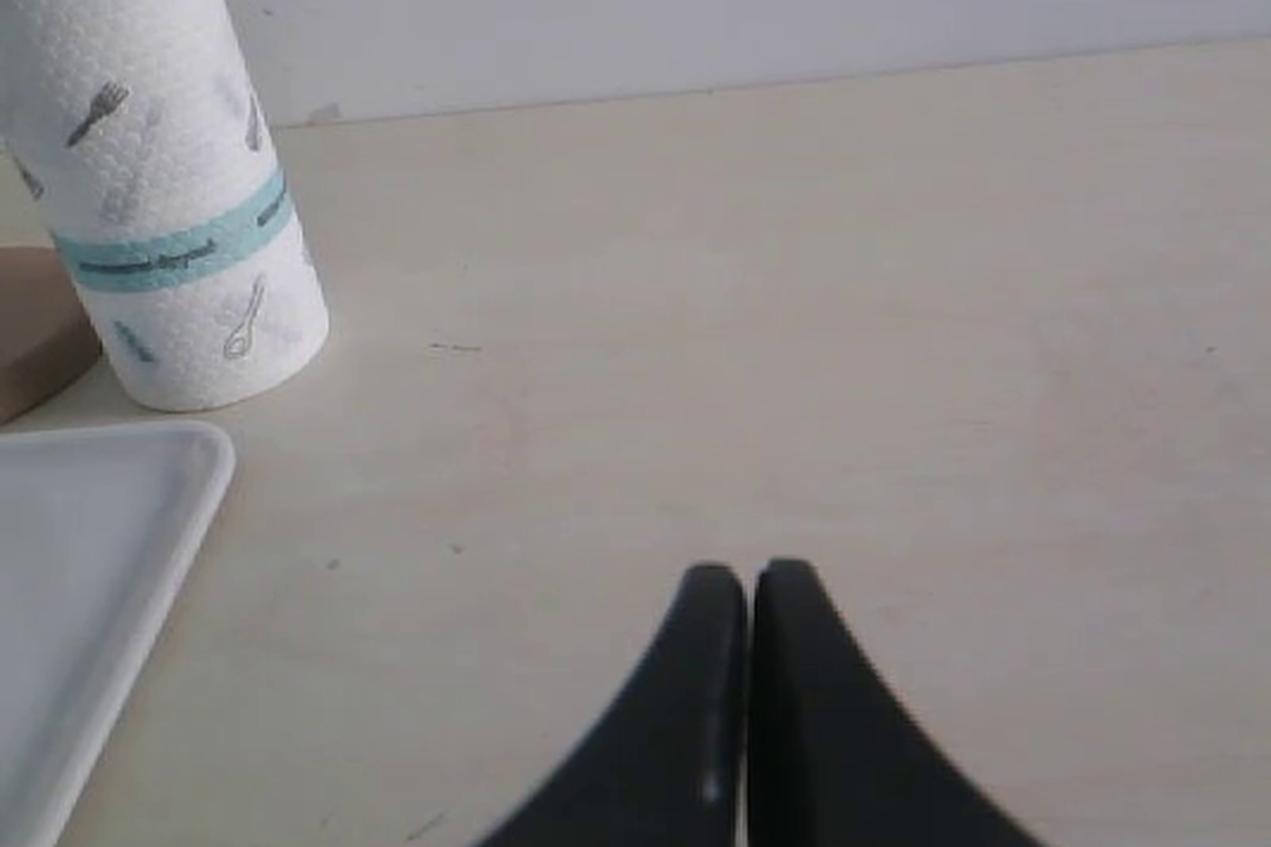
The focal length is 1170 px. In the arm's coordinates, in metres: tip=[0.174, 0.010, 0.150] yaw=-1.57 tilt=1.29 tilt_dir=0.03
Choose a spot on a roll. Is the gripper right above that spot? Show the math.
Roll: pixel (167, 146)
Going straight down, the gripper lands: below the picture
Offset right in the picture ≈ -0.204 m
Offset up in the picture ≈ 0.283 m
Picture right, in the arm's axes = (cos(yaw), sin(yaw)) = (cos(-1.57), sin(-1.57)) = (0.001, -1.000)
Picture up, in the arm's axes = (-sin(yaw), cos(yaw)) = (1.000, 0.001)
Move = offset right * picture right + offset up * picture up = -0.204 * (0.001, -1.000) + 0.283 * (1.000, 0.001) = (0.283, 0.204) m
New position = tip + move = (0.174, 0.010) + (0.283, 0.204) = (0.457, 0.214) m
Distance to move = sqrt(0.283^2 + 0.204^2) = 0.349 m
Lined up (within 0.02 m)? 0.349 >= 0.02, so no
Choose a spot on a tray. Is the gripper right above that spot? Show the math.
Tray: pixel (72, 600)
Going straight down, the gripper lands: below the picture
Offset right in the picture ≈ -0.234 m
Offset up in the picture ≈ 0.176 m
Picture right, in the arm's axes = (cos(yaw), sin(yaw)) = (cos(-1.57), sin(-1.57)) = (0.001, -1.000)
Picture up, in the arm's axes = (-sin(yaw), cos(yaw)) = (1.000, 0.001)
Move = offset right * picture right + offset up * picture up = -0.234 * (0.001, -1.000) + 0.176 * (1.000, 0.001) = (0.176, 0.234) m
New position = tip + move = (0.174, 0.010) + (0.176, 0.234) = (0.350, 0.244) m
Distance to move = sqrt(0.176^2 + 0.234^2) = 0.293 m
Lined up (within 0.02 m)? 0.293 >= 0.02, so no
